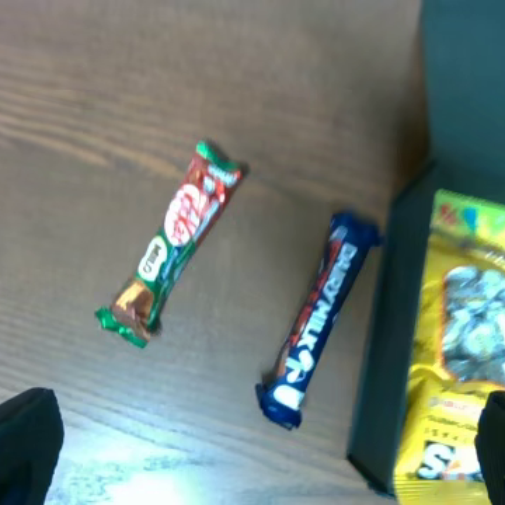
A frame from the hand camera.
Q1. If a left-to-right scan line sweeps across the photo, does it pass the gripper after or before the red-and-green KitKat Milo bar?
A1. after

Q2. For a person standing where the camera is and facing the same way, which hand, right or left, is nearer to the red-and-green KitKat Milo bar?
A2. left

